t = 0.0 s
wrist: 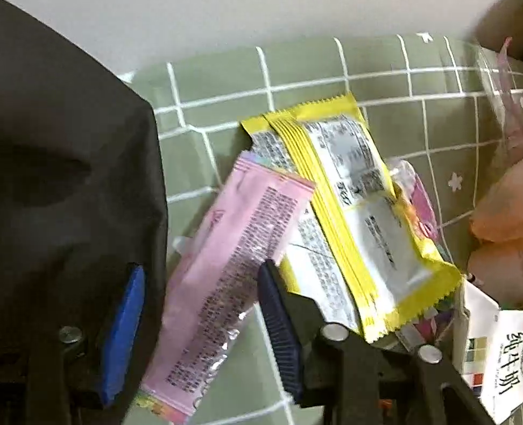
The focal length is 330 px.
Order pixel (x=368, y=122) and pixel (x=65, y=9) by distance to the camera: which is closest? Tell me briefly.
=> Pixel (x=65, y=9) is closer to the camera.
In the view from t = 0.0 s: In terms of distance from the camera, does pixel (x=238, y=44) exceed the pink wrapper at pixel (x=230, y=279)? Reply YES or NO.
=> YES
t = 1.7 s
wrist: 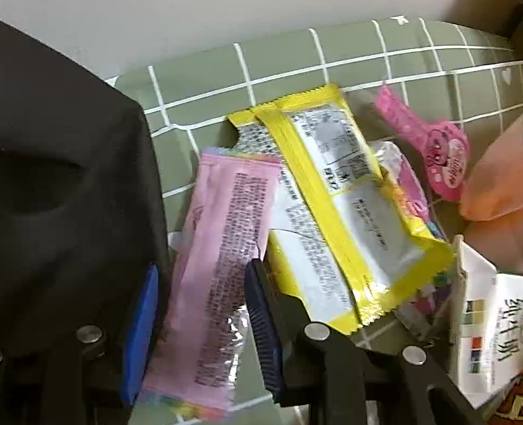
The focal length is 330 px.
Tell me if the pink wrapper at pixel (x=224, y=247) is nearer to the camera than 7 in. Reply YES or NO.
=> YES
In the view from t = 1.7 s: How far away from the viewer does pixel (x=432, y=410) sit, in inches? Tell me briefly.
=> Depth: 2.4 in.
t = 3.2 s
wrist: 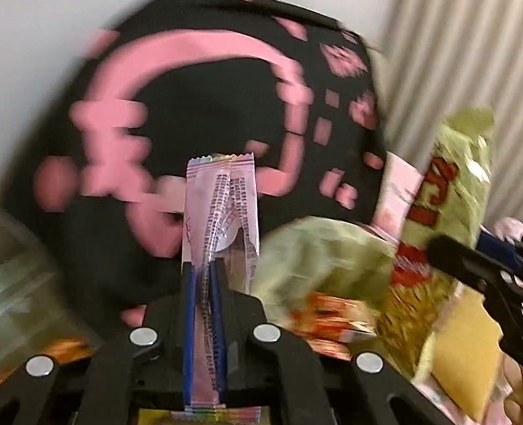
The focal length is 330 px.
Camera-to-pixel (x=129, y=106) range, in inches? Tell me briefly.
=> I'd say 10.3 in.
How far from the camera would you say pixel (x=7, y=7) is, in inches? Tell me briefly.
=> I'd estimate 6.2 in.
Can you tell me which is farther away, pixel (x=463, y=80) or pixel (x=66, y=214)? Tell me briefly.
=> My answer is pixel (x=463, y=80).
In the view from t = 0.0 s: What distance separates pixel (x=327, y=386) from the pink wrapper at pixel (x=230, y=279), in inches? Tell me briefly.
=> The distance is about 3.0 in.
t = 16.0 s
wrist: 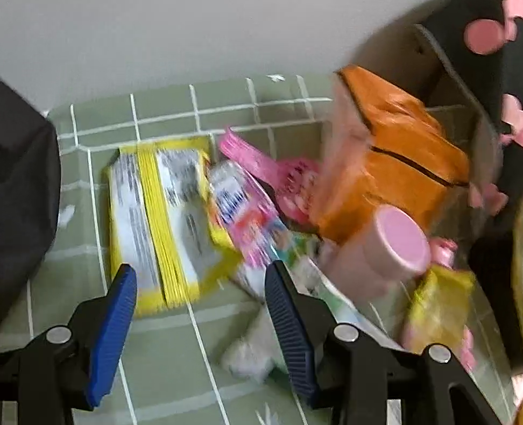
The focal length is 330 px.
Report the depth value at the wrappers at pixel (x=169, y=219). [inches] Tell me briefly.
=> Close to 7.6 in.
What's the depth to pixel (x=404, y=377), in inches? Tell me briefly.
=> Somewhere near 2.9 in.
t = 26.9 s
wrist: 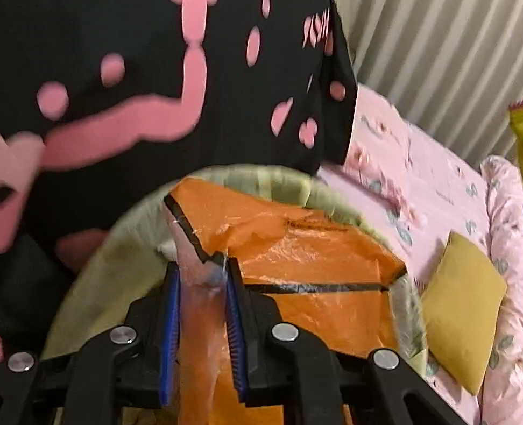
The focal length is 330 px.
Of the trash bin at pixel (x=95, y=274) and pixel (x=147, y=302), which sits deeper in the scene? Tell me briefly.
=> The farther one is the trash bin at pixel (x=95, y=274).
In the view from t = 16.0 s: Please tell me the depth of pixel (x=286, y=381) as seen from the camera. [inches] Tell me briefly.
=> 7.3 in.
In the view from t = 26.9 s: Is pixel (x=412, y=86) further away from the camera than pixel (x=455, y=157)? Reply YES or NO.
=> YES
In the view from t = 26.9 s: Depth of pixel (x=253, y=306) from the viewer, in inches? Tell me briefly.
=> Somewhere near 3.7 in.
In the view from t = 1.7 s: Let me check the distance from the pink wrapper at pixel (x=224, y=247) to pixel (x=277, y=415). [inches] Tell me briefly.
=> Close to 2.9 in.
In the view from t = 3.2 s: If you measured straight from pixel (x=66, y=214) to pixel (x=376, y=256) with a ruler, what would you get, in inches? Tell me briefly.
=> I get 12.8 in.
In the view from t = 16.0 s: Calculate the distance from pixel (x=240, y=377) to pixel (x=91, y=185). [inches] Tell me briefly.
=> approx 6.2 in
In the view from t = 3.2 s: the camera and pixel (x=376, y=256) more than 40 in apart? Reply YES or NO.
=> NO
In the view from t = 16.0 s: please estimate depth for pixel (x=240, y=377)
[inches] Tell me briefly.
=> Looks like 6.9 in.
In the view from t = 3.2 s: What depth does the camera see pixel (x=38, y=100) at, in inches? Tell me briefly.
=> 9.1 in or so.
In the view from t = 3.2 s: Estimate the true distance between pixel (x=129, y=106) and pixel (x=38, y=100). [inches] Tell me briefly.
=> Somewhere around 3.4 in.
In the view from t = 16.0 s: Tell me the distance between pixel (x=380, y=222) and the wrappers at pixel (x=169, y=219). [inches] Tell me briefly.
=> My estimate is 5.2 in.
